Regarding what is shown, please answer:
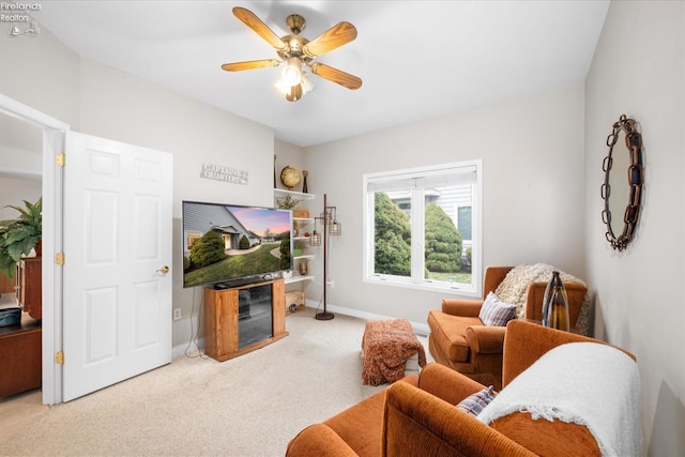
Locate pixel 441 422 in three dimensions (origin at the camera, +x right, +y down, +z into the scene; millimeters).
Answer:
(218, 426, 628)

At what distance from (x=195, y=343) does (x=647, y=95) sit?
3835 millimetres

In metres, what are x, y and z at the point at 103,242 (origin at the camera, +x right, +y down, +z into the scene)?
(-1.91, 0.11, 2.28)

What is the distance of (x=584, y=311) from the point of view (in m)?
2.08

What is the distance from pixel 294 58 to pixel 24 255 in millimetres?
2672

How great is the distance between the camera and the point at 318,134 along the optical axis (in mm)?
4125

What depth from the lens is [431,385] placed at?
4.22ft

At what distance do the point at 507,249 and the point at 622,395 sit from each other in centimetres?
259

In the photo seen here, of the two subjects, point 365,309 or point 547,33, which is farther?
point 365,309

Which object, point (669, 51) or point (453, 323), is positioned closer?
point (669, 51)

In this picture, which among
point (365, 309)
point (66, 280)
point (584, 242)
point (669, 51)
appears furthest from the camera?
point (365, 309)

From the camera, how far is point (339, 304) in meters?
4.32

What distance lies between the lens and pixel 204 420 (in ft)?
6.25

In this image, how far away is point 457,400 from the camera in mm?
1181

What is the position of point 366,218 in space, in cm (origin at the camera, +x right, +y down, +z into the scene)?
(34, -14, 409)

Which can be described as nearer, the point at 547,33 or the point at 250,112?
the point at 547,33

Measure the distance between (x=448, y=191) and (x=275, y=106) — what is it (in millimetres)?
2281

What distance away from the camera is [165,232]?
266cm

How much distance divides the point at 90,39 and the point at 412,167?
3241mm

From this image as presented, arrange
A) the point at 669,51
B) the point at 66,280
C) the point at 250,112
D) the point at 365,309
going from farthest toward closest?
1. the point at 365,309
2. the point at 250,112
3. the point at 66,280
4. the point at 669,51

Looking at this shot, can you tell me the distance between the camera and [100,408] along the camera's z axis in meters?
2.02

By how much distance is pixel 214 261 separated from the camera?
9.26ft

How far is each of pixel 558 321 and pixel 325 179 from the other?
345 cm
